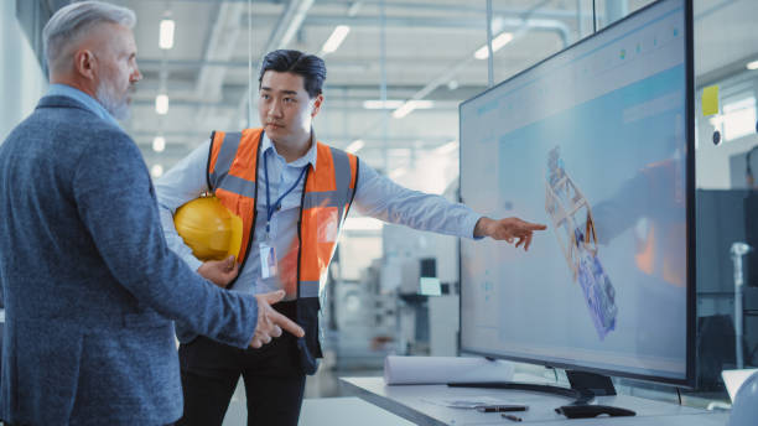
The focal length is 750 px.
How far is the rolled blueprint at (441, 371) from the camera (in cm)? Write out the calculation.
Endpoints: (384, 370), (514, 370)
Physical size ≈ 35.7 cm
Size in pixels = 514 - 384 = 130 px
Distance from the camera = focal length * physical size / size in pixels = 750 * 35.7 / 130 = 206.0 cm
